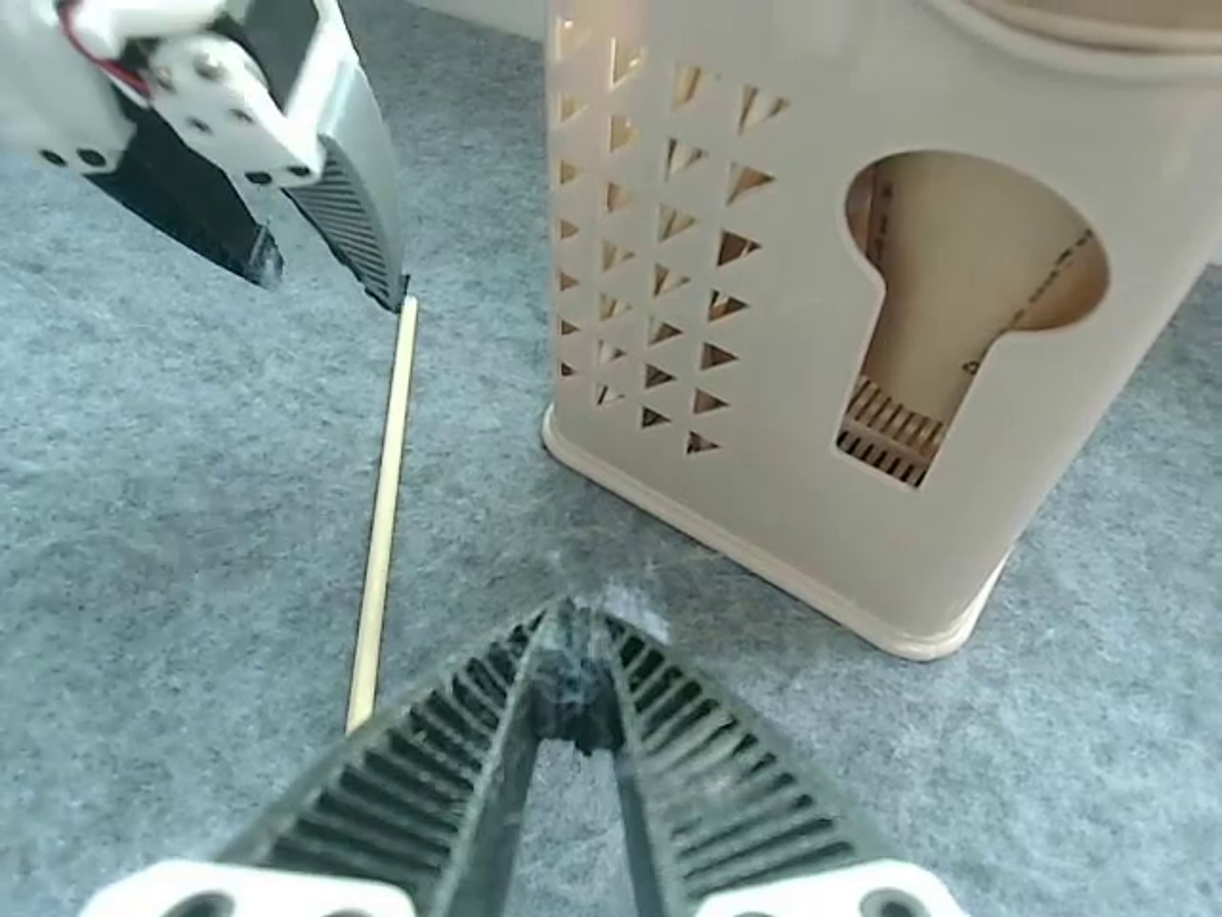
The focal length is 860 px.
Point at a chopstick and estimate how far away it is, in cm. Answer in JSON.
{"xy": [382, 518], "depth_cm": 24.9}
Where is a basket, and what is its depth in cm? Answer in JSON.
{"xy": [764, 363], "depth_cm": 20.4}
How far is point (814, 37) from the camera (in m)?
0.15
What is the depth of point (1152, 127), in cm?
12.9
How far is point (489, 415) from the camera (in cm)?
28.4
